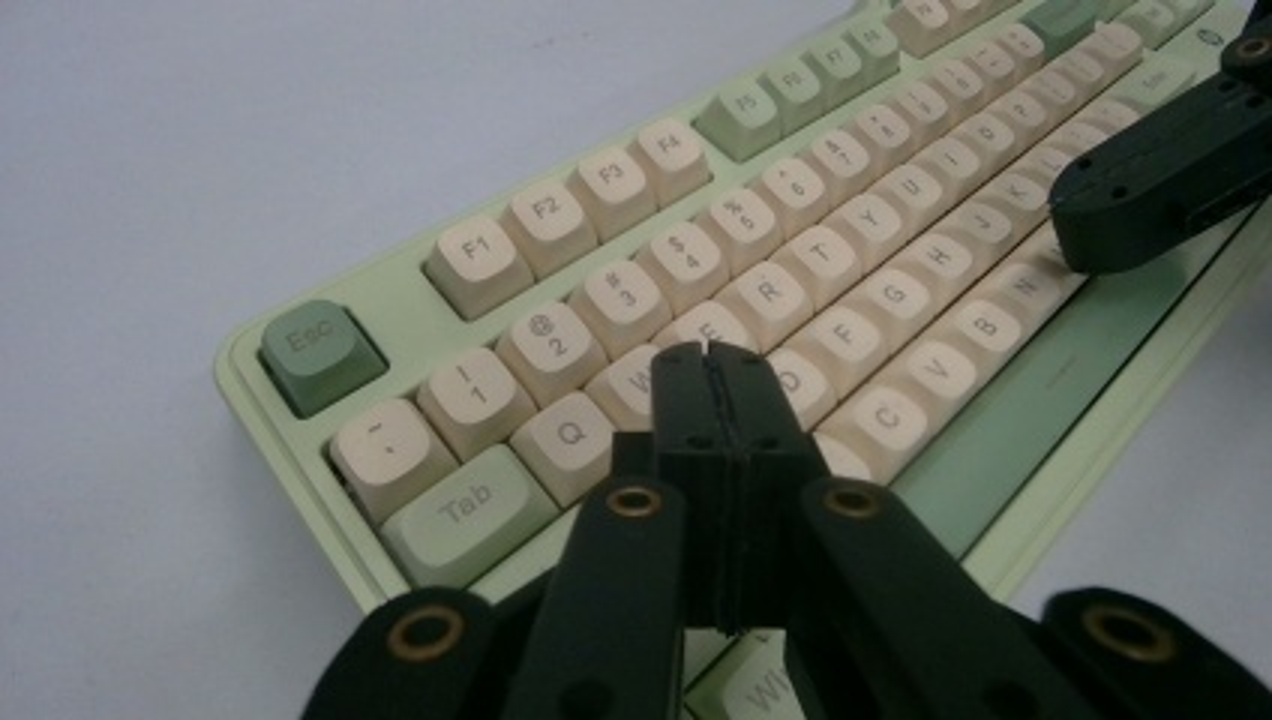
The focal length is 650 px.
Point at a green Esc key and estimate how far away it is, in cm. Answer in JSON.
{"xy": [319, 355], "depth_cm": 12.4}
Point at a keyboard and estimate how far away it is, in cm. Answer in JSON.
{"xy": [805, 223], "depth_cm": 16.4}
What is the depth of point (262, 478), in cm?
14.9
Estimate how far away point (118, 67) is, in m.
0.229
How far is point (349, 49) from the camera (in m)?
0.243
